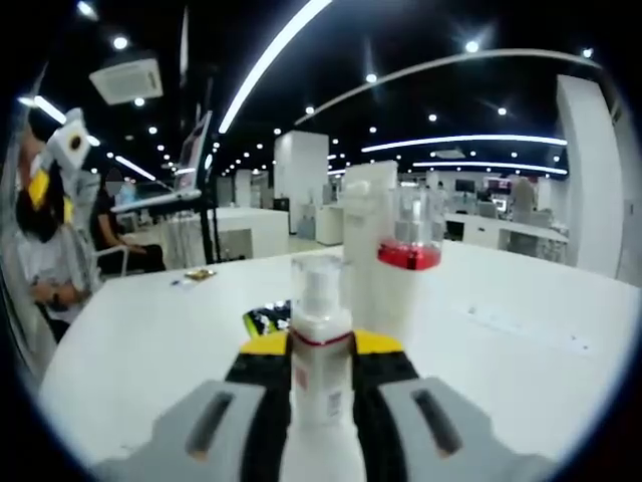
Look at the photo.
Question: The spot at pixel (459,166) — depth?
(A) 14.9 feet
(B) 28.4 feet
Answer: (A)

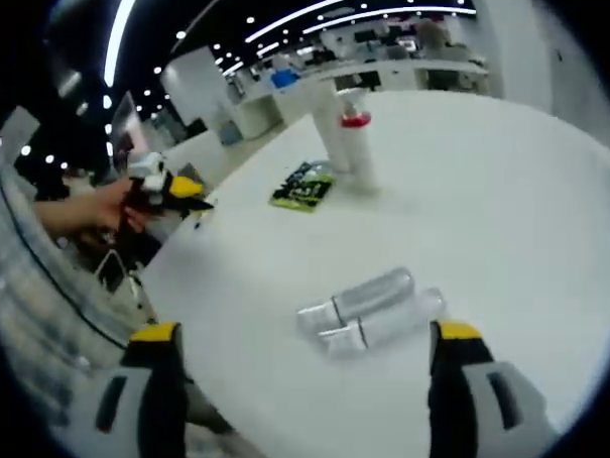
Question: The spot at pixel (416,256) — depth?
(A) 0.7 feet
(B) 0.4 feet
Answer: (A)

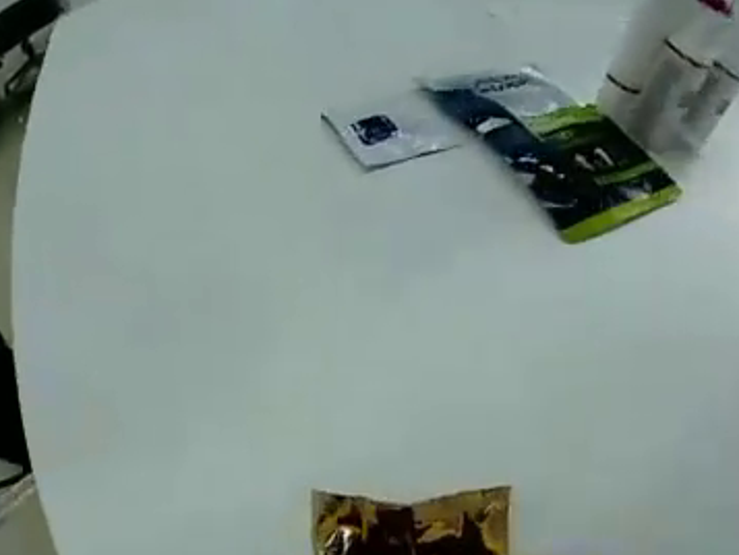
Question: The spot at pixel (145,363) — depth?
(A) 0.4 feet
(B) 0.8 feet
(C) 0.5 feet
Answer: (C)

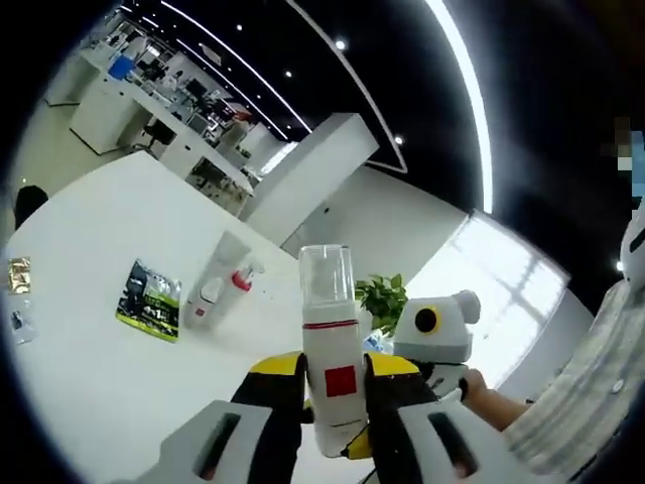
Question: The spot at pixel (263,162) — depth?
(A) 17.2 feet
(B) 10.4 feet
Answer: (A)

